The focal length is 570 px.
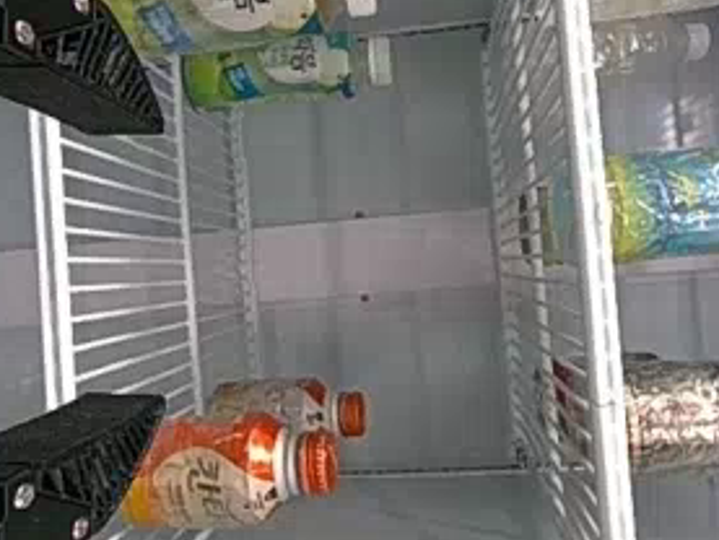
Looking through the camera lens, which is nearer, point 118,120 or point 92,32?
point 92,32

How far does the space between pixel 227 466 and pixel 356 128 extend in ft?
1.347

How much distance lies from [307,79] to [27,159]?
425mm

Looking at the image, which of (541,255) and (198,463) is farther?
(541,255)

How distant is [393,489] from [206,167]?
38.4 cm

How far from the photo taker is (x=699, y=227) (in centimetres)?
30.6

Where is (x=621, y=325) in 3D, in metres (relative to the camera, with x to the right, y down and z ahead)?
(0.280, 0.060, 0.603)

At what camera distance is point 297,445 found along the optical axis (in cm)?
34.5

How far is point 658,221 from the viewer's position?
0.307m

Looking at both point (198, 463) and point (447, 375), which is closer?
point (198, 463)

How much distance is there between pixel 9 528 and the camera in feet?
0.354

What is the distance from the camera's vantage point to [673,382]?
32.3 cm

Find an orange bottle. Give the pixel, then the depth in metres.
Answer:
(208, 478), 0.327 metres

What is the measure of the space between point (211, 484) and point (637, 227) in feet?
0.922

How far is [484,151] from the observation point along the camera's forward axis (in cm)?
60.4

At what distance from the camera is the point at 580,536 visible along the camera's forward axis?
0.380 m

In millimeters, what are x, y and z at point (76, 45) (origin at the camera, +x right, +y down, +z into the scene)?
(-70, -55, 137)

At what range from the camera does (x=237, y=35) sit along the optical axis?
34.2cm
